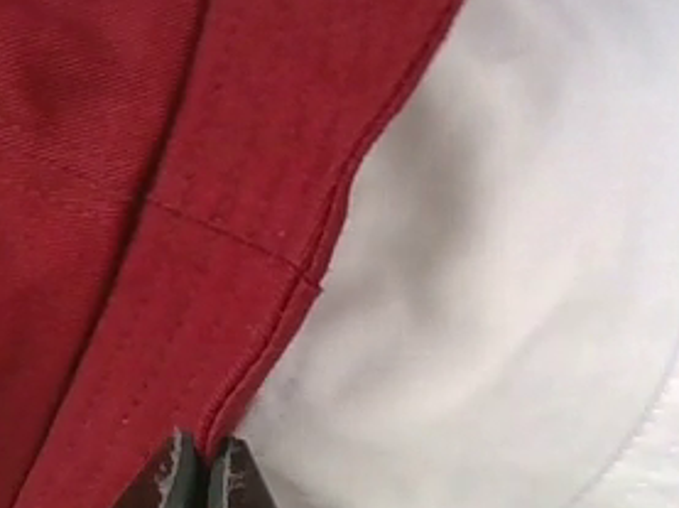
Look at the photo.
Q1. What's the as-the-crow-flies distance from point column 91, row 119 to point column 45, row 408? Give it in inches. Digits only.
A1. 2.2

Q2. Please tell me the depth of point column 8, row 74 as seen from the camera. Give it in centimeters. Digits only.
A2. 17.7

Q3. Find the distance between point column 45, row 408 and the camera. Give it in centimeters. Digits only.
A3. 18.4

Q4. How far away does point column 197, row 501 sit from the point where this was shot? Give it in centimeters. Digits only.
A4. 11.9

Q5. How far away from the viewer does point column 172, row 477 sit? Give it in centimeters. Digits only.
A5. 11.8

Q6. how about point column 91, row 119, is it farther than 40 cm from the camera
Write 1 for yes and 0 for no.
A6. 0

